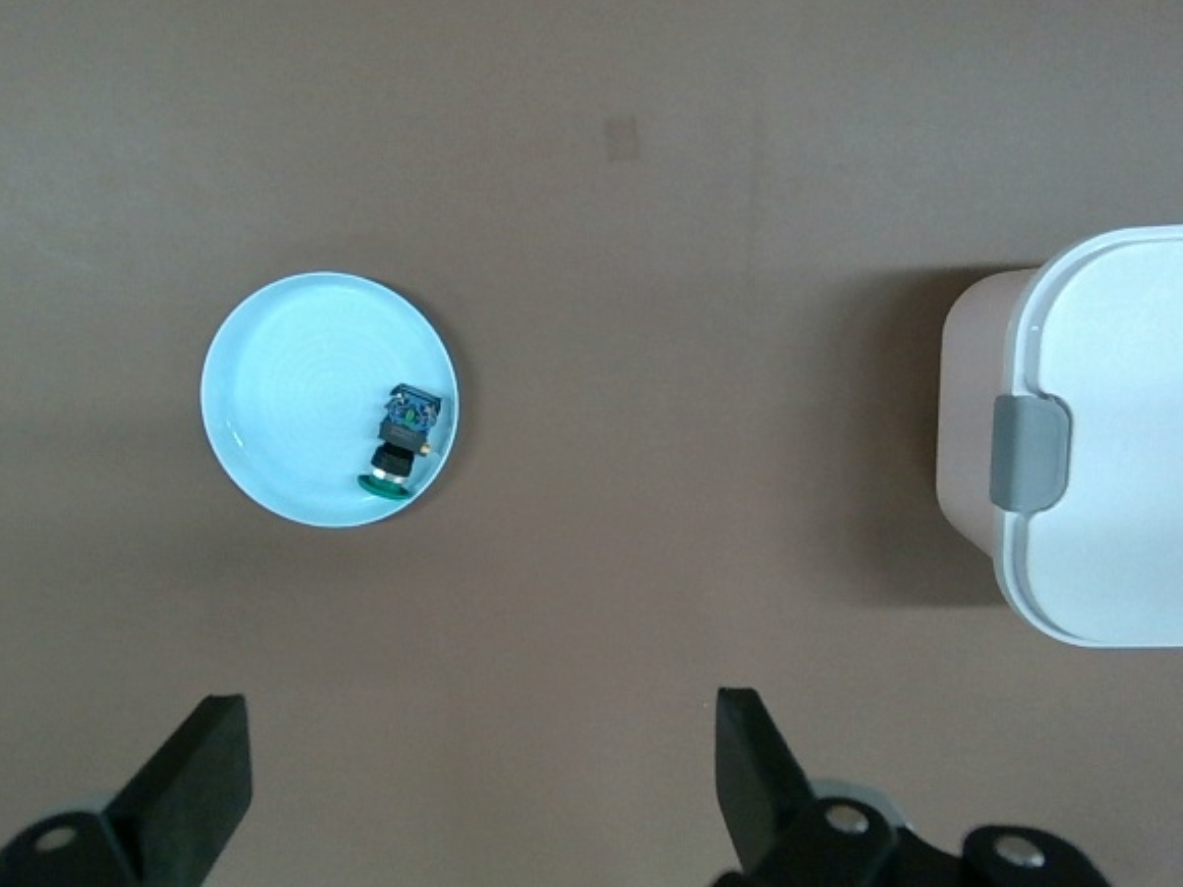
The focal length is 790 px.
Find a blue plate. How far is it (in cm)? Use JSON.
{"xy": [306, 361], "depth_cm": 57.5}
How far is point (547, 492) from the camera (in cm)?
59.2
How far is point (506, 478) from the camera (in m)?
0.59
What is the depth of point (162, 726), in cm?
62.7
